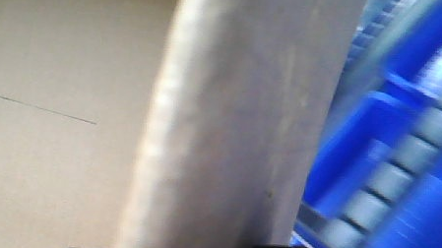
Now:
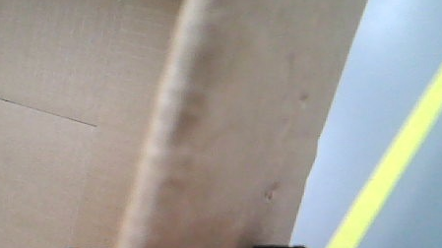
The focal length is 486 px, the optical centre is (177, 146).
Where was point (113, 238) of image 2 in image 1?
[113, 237]
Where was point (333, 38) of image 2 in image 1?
[332, 37]
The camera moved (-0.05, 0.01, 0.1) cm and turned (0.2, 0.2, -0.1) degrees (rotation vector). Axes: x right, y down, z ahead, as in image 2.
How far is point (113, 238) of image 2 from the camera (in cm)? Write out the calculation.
In image 1: (113, 237)
Lens distortion: small
Corrected for the turn = (113, 237) rotated by (-0.2, -0.2, 0.1) degrees = (111, 239)
Parallax in x = 111 − 113 = -2 px, too small to triangulate
Estimated depth ≈ 33.9 cm
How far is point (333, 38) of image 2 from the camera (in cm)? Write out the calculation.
In image 1: (332, 37)
Lens distortion: small
Corrected for the turn = (332, 37) rotated by (-0.2, -0.2, 0.1) degrees = (330, 39)
Parallax in x = 330 − 333 = -3 px, too small to triangulate
Estimated depth ≈ 15.2 cm
